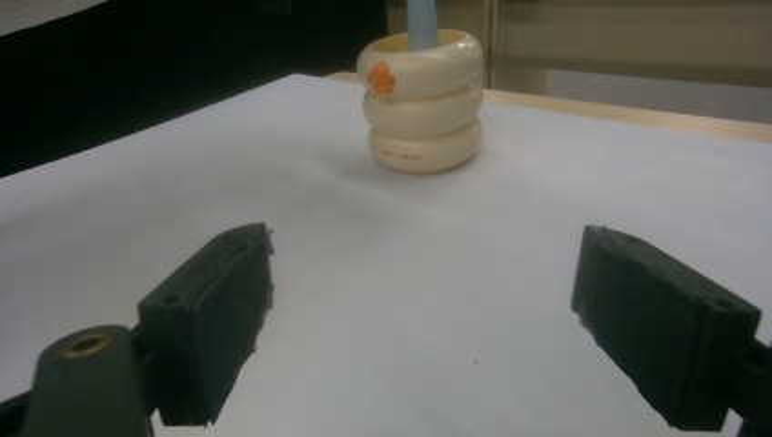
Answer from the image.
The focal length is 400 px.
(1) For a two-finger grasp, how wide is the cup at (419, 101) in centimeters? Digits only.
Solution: 9.4
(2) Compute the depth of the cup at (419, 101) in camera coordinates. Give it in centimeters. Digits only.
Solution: 30.3
